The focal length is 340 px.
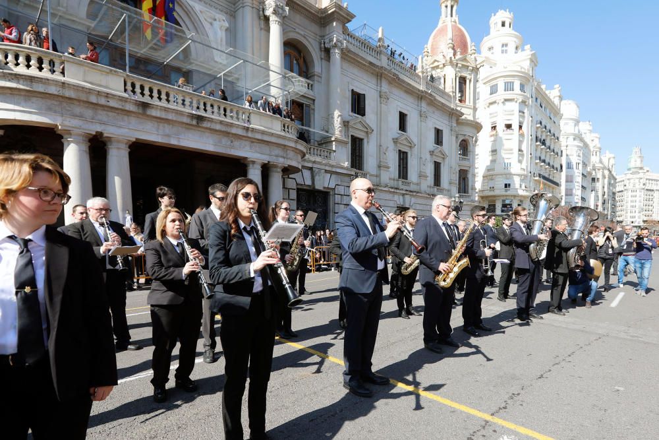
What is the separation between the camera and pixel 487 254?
6.36 meters

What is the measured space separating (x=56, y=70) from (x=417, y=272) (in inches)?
441

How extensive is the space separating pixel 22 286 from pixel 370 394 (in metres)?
3.27

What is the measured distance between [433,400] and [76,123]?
11.4 meters

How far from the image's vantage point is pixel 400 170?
28.1 m

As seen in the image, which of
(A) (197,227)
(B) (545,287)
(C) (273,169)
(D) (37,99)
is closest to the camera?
(A) (197,227)

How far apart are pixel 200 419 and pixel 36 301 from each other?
2264mm

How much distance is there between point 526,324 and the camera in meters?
6.64

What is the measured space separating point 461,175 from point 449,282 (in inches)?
1307

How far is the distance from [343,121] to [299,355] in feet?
64.7

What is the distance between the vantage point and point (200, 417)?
3.33 m

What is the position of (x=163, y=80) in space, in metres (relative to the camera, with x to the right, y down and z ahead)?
(-7.57, -6.35, 15.54)

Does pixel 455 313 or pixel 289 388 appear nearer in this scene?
pixel 289 388

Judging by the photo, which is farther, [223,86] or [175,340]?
[223,86]

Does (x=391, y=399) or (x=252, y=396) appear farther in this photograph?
(x=391, y=399)

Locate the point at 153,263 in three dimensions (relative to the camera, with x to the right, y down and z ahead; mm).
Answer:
(-1921, 474, 3709)

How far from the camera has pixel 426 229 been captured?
5.31 metres

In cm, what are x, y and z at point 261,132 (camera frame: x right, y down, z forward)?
(-279, -359, 1394)

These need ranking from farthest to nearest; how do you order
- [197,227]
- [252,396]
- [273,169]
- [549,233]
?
[273,169] → [549,233] → [197,227] → [252,396]

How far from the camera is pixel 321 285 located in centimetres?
1107

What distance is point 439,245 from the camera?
5.21m

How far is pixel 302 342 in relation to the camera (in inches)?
220

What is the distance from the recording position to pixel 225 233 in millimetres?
2783
